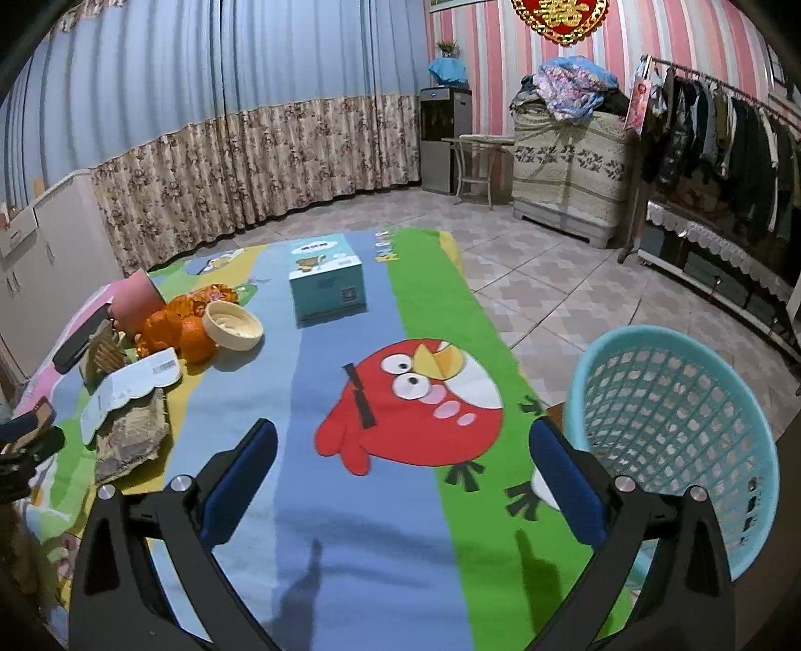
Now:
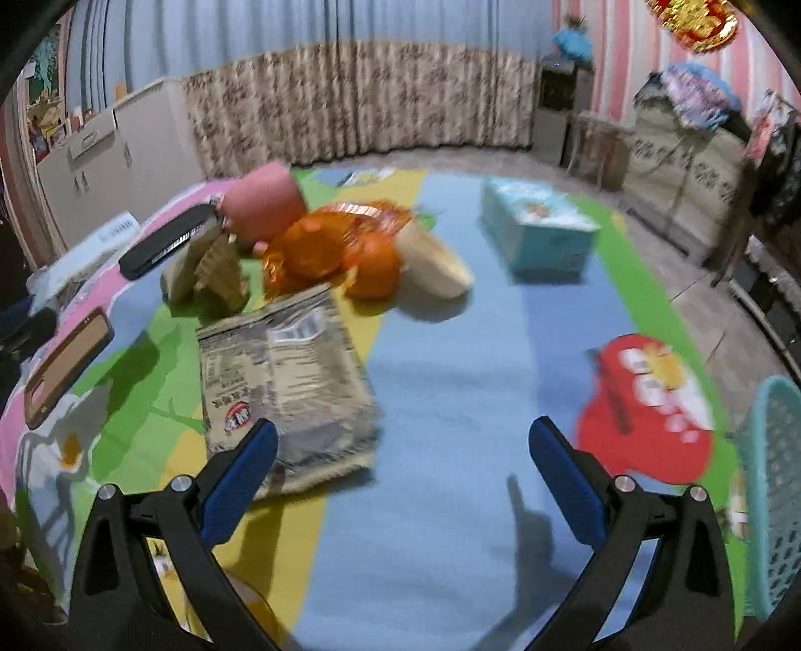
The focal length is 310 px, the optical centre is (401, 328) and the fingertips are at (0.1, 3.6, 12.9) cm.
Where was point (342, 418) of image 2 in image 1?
[151, 437]
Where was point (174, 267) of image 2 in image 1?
[85, 359]
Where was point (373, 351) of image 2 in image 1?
[190, 396]
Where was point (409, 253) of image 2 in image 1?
[208, 326]
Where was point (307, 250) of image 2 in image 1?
[157, 334]
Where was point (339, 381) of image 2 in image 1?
[154, 417]
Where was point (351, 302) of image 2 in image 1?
[187, 366]
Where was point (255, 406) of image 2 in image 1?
[115, 434]
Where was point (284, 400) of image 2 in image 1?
[128, 430]
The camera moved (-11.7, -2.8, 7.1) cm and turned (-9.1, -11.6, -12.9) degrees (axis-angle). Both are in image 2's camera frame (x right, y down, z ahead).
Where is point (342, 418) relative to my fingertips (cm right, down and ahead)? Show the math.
Match in image 1: (151, 437)
Lens distortion: too large to triangulate
Estimated depth ≈ 13.4 cm
Right of the camera ≈ -2.7 cm
Down from the camera ≈ 4.0 cm
From the fingertips = (right, down, depth) - fingertips = (-2.7, 4.0, 13.4) - (0.1, 3.6, 12.9) = (-2.8, 0.4, 0.5) cm
Would the fingertips close on that exact spot? maybe
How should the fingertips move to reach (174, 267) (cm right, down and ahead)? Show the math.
Match in image 1: (85, 359)
Lens distortion: too large to triangulate
Estimated depth ≈ 19.6 cm
Right of the camera ≈ -18.3 cm
Down from the camera ≈ -4.9 cm
From the fingertips = (right, down, depth) - fingertips = (-18.3, -4.9, 19.6) - (0.1, 3.6, 12.9) = (-18.4, -8.5, 6.7) cm
Would the fingertips close on that exact spot? no
